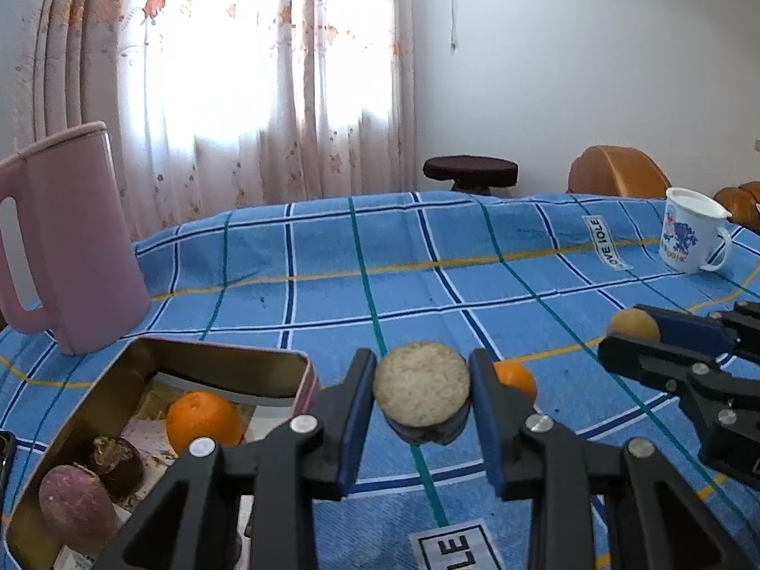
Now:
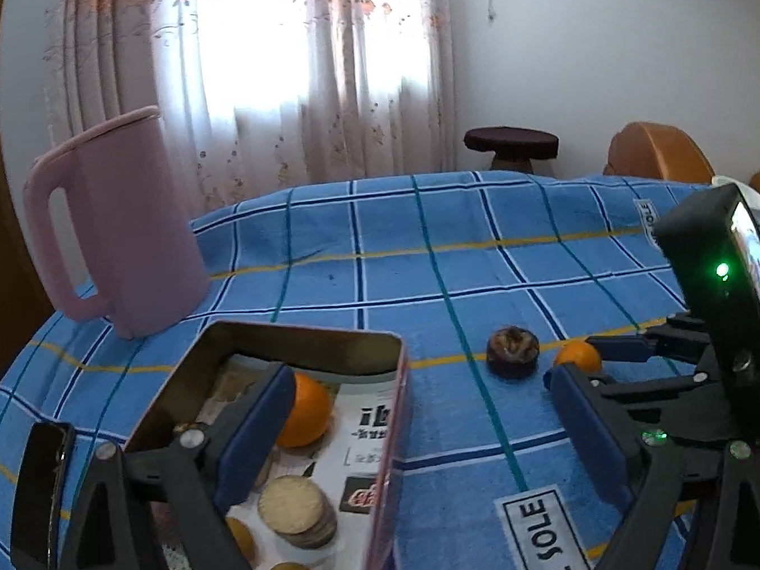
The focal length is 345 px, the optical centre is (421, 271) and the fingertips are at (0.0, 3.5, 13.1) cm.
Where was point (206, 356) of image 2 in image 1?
[129, 372]
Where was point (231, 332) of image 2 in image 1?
[151, 349]
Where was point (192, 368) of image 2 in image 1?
[114, 384]
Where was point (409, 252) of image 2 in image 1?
[342, 274]
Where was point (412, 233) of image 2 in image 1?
[346, 255]
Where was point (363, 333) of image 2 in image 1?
[275, 352]
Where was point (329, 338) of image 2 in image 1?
[244, 357]
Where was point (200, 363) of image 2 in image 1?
[124, 380]
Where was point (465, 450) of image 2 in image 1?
[378, 479]
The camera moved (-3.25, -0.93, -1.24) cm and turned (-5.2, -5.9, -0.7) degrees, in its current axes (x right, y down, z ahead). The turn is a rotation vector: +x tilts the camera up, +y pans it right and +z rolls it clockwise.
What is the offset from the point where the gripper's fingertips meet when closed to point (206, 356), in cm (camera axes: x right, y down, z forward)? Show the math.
In image 1: (129, 372)
Lens distortion: too large to triangulate
Depth by eye ≈ 21.0 cm
Right of the camera ≈ -15.6 cm
Down from the camera ≈ 6.1 cm
From the fingertips = (right, down, depth) - fingertips = (-15.6, 6.1, 21.0) - (0.0, 3.5, 13.1) = (-15.6, 2.6, 7.9) cm
Is that point where the fingertips would close? no
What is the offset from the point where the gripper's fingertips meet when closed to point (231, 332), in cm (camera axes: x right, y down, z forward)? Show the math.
In image 1: (151, 349)
Lens distortion: too large to triangulate
Depth by eye ≈ 22.4 cm
Right of the camera ≈ -14.0 cm
Down from the camera ≈ 4.5 cm
From the fingertips = (right, down, depth) - fingertips = (-14.0, 4.5, 22.4) - (0.0, 3.5, 13.1) = (-14.0, 1.0, 9.3) cm
Is that point where the fingertips would close? no
